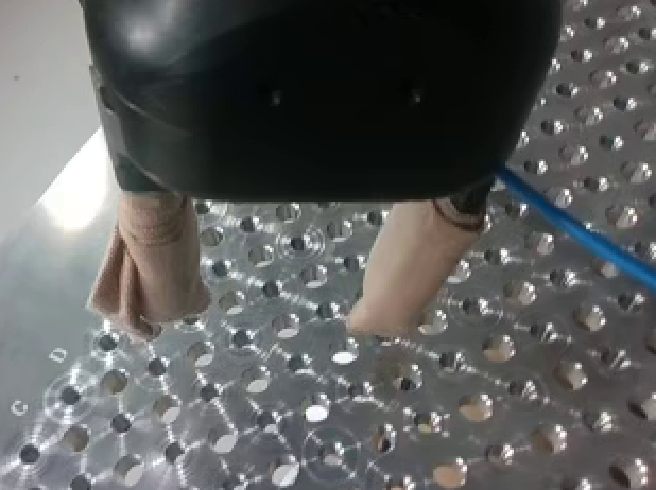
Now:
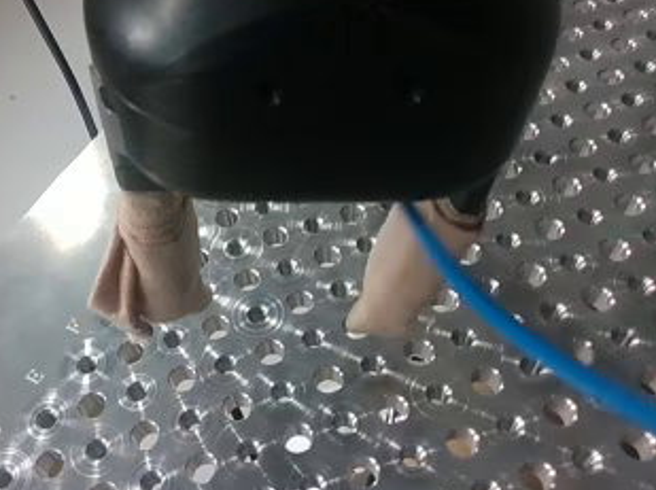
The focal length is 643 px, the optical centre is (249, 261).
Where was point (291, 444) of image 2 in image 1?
[309, 414]
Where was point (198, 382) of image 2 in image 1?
[217, 357]
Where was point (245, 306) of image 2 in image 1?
[259, 282]
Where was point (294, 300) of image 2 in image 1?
[307, 274]
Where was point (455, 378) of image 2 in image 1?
[467, 346]
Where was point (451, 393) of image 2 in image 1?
[463, 361]
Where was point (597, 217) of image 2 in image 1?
[604, 186]
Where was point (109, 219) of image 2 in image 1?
hidden
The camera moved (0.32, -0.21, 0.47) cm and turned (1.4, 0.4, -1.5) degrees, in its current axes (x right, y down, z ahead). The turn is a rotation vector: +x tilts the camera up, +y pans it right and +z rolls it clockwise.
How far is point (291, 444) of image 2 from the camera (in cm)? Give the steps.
Match in image 1: (309, 414)
Lens distortion: small
Without the rotation = (309, 414) rotated by (-1.4, -0.4, 1.5) degrees = (301, 432)
Shift in y = 432 - 444 = -12 px
Pixels from centre = 432 - 261 = 171 px
Depth = (focal length * move down - pixels from centre * move ahead) / shift = (643 * (-0.21) - 171 * 0.47) / (-12) = (-135.03 - 80.37) / (-12) = -215.4 / (-12) = 17.9 cm
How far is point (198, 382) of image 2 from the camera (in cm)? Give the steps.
Match in image 1: (217, 357)
Lens distortion: small
Without the rotation = (217, 357) rotated by (-1.4, -0.4, 1.5) degrees = (210, 372)
Shift in x = 210 - 198 = 12 px
Pixels from centre = 210 - 249 = -39 px
Depth = (focal length * move right - pixels from centre * move ahead) / shift = (643 * 0.32 - (-39) * 0.47) / 12 = (205.76 - (-18.33)) / 12 = 224.09 / 12 = 18.7 cm
